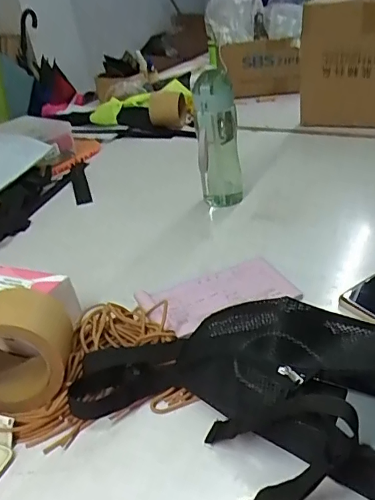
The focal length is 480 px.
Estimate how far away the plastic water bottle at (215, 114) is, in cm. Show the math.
Edge pixels: (210, 40), (225, 206)
True size ~ 28.5 cm
Apparent size = sqrt((225 - 210)**2 + (206 - 40)**2) = 167 px
Distance from the camera = focal length * true size / apparent size = 480 * 28.5 / 167 = 81.9 cm
